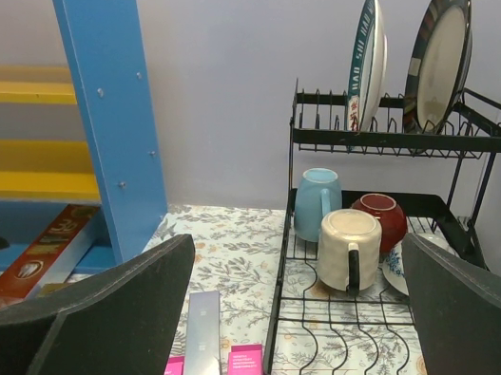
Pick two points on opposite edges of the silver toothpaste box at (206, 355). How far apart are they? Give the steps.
Physical size ≈ 3.5 cm
Edges: (185, 355), (219, 355)
Size in pixels = 219 − 185 = 34 px
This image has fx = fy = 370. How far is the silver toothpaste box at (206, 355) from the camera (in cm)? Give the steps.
Distance from the camera = focal length × physical size / size in pixels = 370 × 3.5 / 34 = 38.1 cm
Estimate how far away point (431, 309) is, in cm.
11.5
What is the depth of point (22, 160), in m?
0.590
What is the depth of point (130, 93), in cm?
55.3
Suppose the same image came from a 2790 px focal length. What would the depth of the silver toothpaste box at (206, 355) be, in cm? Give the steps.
Distance from the camera = focal length × physical size / size in pixels = 2790 × 3.5 / 34 = 287.2 cm
